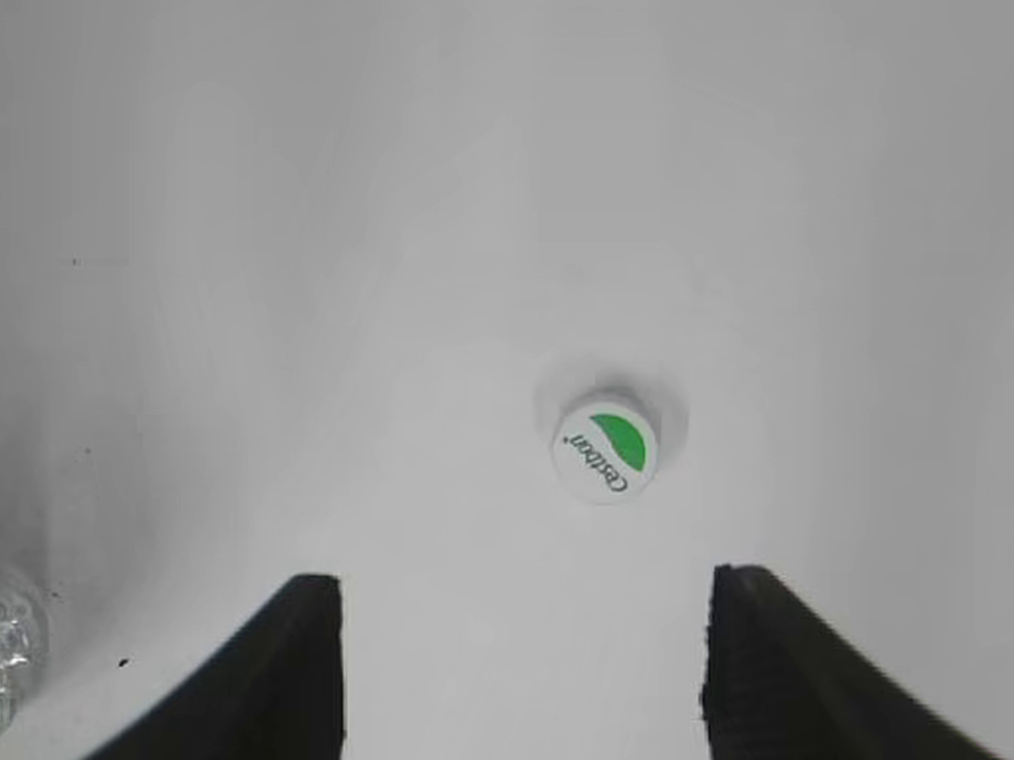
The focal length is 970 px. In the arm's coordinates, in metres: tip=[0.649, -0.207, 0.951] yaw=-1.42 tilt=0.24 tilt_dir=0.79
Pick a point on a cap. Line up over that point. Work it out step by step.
Cap: at (606, 449)
Going straight down, the gripper lands at: (599, 397)
Error right in the picture ≈ 0.003 m
Error up in the picture ≈ -0.016 m
Picture right, in the arm's axes = (cos(yaw), sin(yaw)) = (cos(-1.42), sin(-1.42)) = (0.150, -0.989)
Picture up, in the arm's axes = (-sin(yaw), cos(yaw)) = (0.989, 0.150)
Move = error right × picture right + error up × picture up = 0.003 × (0.150, -0.989) + (-0.016) × (0.989, 0.150) = (-0.015, -0.005) m
Goal = tip + move = (0.649, -0.207) + (-0.015, -0.005) = (0.634, -0.212) m
Length of the move = √((-0.015)² + (-0.005)²) = 0.016 m
Lined up to begin with (within 0.02 m)? 0.016 < 0.02, so yes
